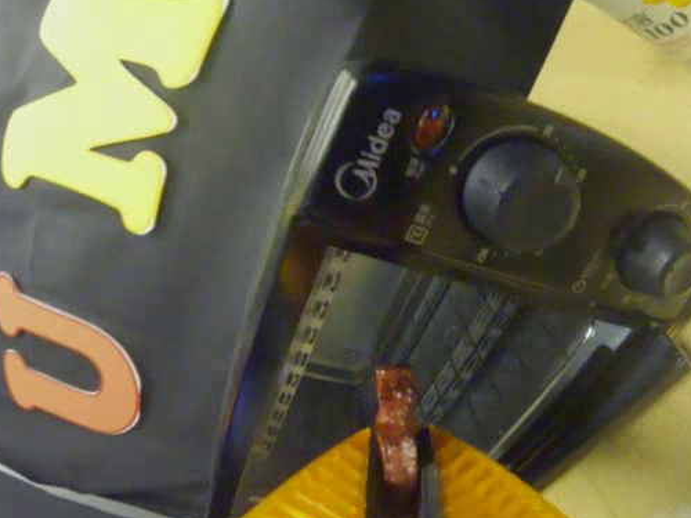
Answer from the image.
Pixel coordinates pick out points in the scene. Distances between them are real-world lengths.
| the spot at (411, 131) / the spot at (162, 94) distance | 0.486 m |
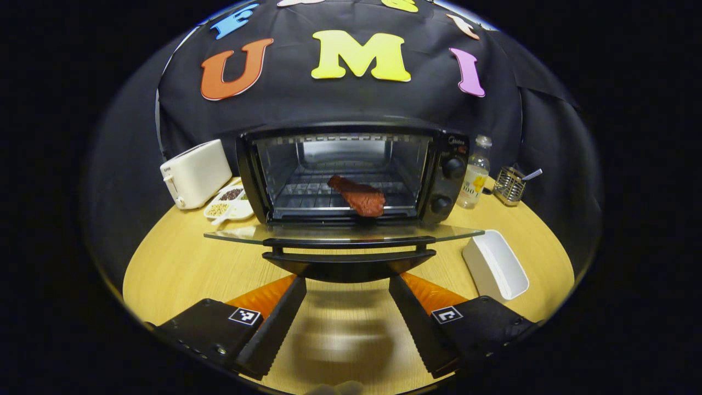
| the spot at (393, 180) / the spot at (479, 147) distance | 0.208 m |
